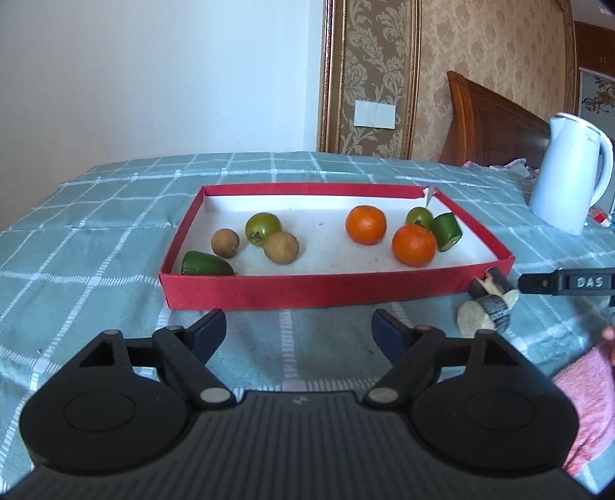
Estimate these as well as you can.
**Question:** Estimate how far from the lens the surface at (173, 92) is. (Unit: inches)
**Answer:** 27.4in

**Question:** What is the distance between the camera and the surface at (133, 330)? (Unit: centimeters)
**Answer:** 17.2cm

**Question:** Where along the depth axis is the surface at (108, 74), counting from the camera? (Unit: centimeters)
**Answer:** 58.3cm

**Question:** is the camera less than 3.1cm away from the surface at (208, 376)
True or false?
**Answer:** false

